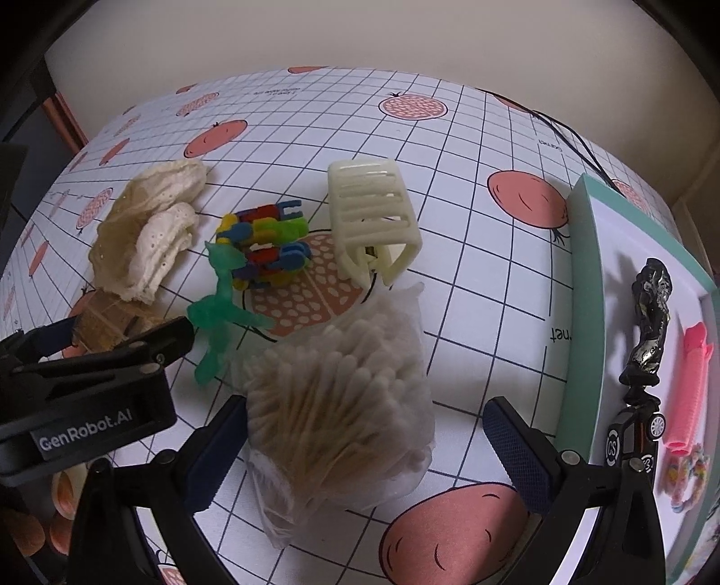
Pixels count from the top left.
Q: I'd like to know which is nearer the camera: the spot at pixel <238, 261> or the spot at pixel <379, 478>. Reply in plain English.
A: The spot at pixel <238, 261> and the spot at pixel <379, 478> differ in depth, and the closer of them is the spot at pixel <379, 478>.
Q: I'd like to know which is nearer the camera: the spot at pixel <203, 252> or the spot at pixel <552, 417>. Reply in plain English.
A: The spot at pixel <203, 252> and the spot at pixel <552, 417> differ in depth, and the closer of them is the spot at pixel <552, 417>.
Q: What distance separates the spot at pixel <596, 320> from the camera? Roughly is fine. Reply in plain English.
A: The distance from the camera to the spot at pixel <596, 320> is 4 in.
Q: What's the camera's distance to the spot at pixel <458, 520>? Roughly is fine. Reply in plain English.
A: The z-distance from the camera to the spot at pixel <458, 520> is 4 in.
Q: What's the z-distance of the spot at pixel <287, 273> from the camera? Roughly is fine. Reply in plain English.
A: The scene depth at the spot at pixel <287, 273> is 5 in.
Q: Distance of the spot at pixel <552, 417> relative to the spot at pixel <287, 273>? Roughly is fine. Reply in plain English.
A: Taking depth into account, the spot at pixel <287, 273> and the spot at pixel <552, 417> are 6 in apart.
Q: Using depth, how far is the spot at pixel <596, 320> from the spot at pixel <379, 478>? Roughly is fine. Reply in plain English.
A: The spot at pixel <596, 320> and the spot at pixel <379, 478> are 5 in apart.
